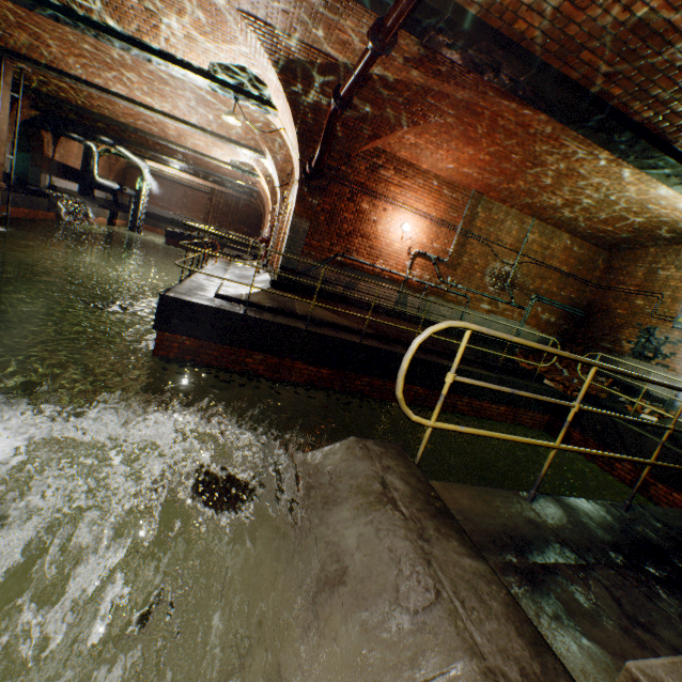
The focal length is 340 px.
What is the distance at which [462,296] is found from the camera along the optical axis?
10.3m

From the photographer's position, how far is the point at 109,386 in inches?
483

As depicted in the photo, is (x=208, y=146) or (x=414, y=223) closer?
(x=414, y=223)

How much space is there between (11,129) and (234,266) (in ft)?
53.2

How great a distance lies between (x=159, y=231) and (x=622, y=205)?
129 ft

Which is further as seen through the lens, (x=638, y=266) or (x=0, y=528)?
(x=638, y=266)

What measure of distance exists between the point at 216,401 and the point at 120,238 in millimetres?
32537

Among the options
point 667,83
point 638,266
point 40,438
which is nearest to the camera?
point 667,83

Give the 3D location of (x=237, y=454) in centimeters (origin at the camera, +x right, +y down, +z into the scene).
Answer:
(-226, 250, 749)

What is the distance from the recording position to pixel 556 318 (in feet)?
37.7

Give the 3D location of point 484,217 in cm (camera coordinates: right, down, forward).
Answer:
(411, -353, 980)

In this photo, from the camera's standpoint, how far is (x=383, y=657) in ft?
4.11

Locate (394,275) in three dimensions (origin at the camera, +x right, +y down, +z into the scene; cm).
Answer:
(151, -184, 961)

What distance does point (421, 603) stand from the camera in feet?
4.57

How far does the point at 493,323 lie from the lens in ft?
35.8

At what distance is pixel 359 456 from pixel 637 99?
5619 mm

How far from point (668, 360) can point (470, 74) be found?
9.19 meters

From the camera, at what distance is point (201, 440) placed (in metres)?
7.19

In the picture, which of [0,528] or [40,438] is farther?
[40,438]

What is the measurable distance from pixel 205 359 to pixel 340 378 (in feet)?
9.27

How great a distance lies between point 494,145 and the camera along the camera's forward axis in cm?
726

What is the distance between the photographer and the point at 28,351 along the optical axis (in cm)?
1332

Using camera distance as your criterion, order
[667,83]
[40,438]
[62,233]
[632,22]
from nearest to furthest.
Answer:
[632,22], [667,83], [40,438], [62,233]
